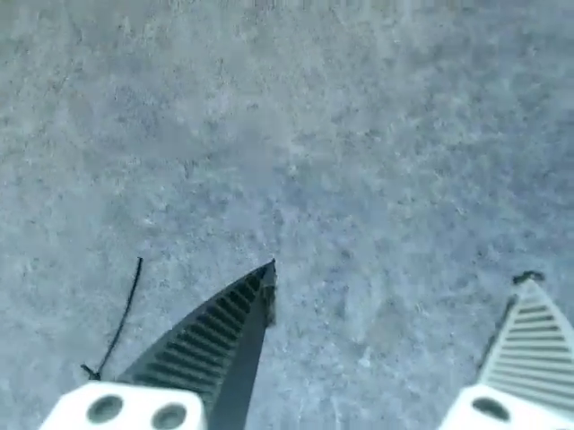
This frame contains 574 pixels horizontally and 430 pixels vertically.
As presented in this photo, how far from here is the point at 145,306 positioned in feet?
0.72

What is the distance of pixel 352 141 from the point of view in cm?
18.8

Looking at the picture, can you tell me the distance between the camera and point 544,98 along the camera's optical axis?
165 mm

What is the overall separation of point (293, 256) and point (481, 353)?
0.297 ft

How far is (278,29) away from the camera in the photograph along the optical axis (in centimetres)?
19.9

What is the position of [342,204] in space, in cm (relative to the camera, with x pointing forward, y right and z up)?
(18.9, 2.6, 0.4)

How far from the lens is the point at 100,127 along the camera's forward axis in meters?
0.23

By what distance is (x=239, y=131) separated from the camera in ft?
0.67

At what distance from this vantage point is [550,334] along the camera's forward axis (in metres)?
0.09

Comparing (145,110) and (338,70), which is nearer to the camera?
(338,70)

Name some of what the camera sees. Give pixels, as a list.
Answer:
- thin black cable (121,323)

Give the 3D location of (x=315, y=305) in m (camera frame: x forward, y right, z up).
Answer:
(0.192, 0.014, -0.043)

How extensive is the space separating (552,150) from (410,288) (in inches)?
3.16

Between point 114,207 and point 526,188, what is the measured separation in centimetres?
20.3

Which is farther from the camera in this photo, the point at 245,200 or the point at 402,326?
the point at 245,200

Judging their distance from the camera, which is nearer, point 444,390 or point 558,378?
point 558,378

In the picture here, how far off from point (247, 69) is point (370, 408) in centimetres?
17.2

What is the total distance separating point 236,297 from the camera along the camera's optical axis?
114mm
